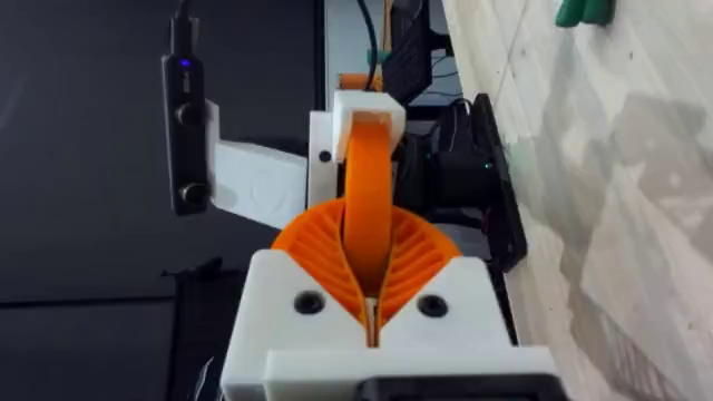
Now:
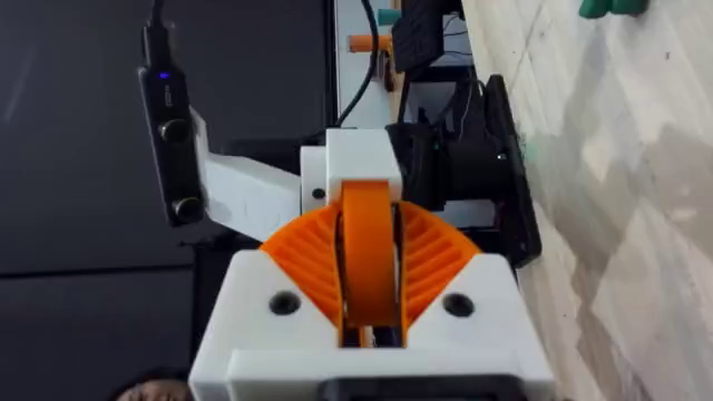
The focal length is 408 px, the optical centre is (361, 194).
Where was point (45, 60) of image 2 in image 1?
[36, 89]
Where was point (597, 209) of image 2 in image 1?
[577, 200]
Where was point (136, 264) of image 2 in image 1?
[115, 295]
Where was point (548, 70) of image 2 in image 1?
[529, 82]
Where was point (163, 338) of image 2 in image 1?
[138, 373]
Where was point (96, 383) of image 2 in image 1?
out of view
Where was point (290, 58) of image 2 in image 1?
[281, 93]
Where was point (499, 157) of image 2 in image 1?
[486, 166]
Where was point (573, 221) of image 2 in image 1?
[555, 215]
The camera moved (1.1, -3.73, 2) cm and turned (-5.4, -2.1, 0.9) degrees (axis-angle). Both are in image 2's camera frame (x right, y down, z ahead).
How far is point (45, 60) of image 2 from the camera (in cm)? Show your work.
In image 1: (36, 89)
Lens distortion: small
Corrected for the turn = (36, 89) rotated by (5.4, 2.1, -0.9) degrees = (49, 56)
Disparity in x = 49 - 45 = 4 px, too small to triangulate
Depth by eye ≈ 249.7 cm
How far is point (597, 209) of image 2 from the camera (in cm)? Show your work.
In image 1: (577, 200)
Lens distortion: small
Corrected for the turn = (577, 200) rotated by (5.4, 2.1, -0.9) degrees = (597, 158)
Disparity in y = 158 - 209 = -51 px
Pixels from centre = 158 - 194 = -36 px
Depth = (focal length * move down - pixels from centre * move ahead) / disparity = (408 * (-3.73) - (-36) * 2) / (-51) = (-1521.84 - (-72)) / (-51) = -1449.84 / (-51) = 28.4 cm
